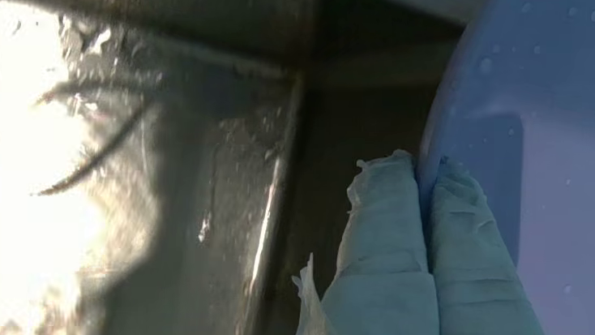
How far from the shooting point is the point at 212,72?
378mm

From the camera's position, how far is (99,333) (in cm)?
37.9

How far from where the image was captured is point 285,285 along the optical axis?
390mm

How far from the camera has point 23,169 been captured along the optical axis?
35.3 centimetres

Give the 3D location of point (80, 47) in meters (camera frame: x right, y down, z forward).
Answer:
(-0.133, -0.074, 0.352)

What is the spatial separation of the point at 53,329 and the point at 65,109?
0.484 ft

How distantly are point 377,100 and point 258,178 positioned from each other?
0.440 ft

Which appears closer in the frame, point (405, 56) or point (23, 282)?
point (405, 56)

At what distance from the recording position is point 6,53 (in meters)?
0.342

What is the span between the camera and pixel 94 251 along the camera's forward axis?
371 mm

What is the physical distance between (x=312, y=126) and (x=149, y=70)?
0.113 m

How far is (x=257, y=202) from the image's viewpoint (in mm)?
401

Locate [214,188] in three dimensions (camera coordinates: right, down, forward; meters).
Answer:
(-0.059, 0.016, 0.390)

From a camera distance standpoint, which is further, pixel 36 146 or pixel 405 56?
pixel 36 146

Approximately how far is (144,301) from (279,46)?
0.202 m

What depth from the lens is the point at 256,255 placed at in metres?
0.406

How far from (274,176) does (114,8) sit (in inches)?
5.93

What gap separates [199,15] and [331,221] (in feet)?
0.498

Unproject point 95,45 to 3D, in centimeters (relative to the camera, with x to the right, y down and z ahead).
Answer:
(-12.5, -7.6, 35.5)

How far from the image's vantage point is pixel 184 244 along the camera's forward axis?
0.389 m
